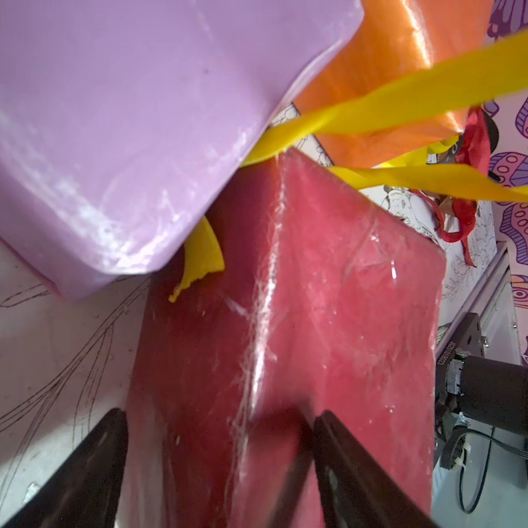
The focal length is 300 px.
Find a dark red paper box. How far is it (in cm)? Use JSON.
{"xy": [304, 332], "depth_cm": 9.0}
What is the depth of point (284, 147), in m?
0.09
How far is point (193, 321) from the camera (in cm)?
9.9
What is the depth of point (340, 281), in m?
0.10
